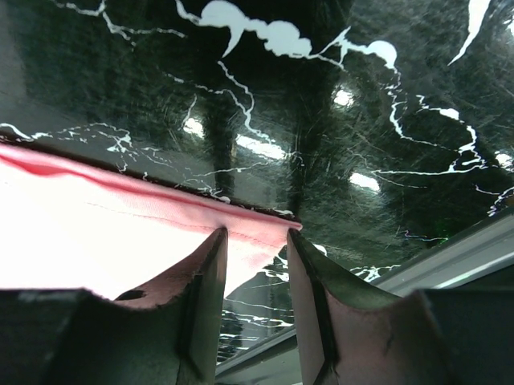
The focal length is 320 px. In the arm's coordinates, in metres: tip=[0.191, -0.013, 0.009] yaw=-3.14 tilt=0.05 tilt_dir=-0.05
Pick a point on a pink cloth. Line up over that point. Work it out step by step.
Pink cloth: at (83, 226)
Where the gripper would land: (256, 230)
Error right in the picture ~ -0.083 m
Error up in the picture ~ 0.003 m
Picture right, in the arm's axes = (cos(yaw), sin(yaw)) = (cos(-3.14), sin(-3.14)) = (-1.000, -0.002)
Picture up, in the arm's axes = (-sin(yaw), cos(yaw)) = (0.002, -1.000)
Move = error right * picture right + error up * picture up = -0.083 * (-1.000, -0.002) + 0.003 * (0.002, -1.000) = (0.083, -0.003) m
Target = tip + move = (0.191, -0.013) + (0.083, -0.003) = (0.274, -0.016) m
Distance to move = sqrt(0.083**2 + (-0.003)**2) = 0.083 m
Already lined up (within 0.02 m)? 0.083 >= 0.02, so no
